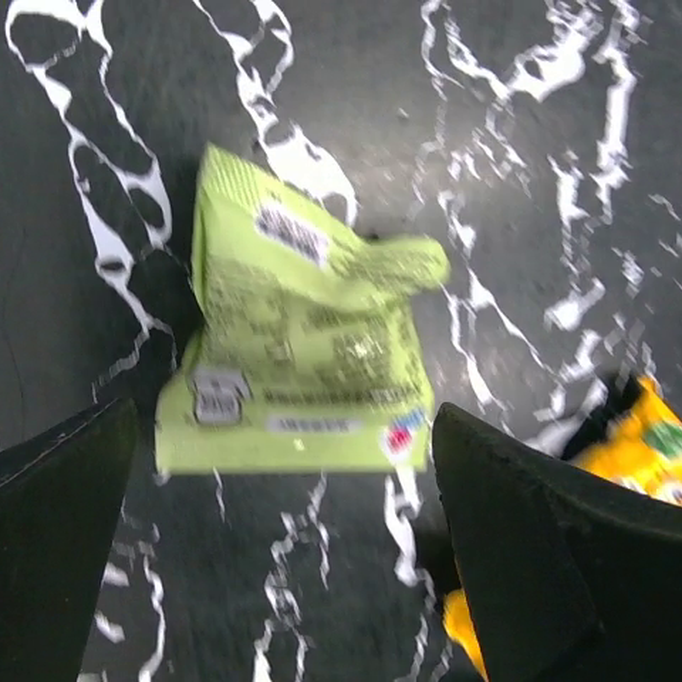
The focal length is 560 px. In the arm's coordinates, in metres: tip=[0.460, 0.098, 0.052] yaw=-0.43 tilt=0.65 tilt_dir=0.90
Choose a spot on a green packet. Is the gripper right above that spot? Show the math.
Green packet: pixel (303, 377)
Spot straight below the gripper: (272, 396)
Error right in the image ≈ 0.009 m
Error up in the image ≈ 0.006 m
Image right, in the arm's axes = (cos(yaw), sin(yaw)) = (cos(-0.43), sin(-0.43)) = (0.909, -0.417)
Image up, in the arm's axes = (-sin(yaw), cos(yaw)) = (0.417, 0.909)
Move = error right × image right + error up × image up = 0.009 × (0.909, -0.417) + 0.006 × (0.417, 0.909) = (0.011, 0.002) m
New position = tip + move = (0.460, 0.098) + (0.011, 0.002) = (0.471, 0.100) m
Distance to move = √(0.011² + 0.002²) = 0.011 m
Lined up (within 0.02 m)? 0.011 < 0.02, so yes
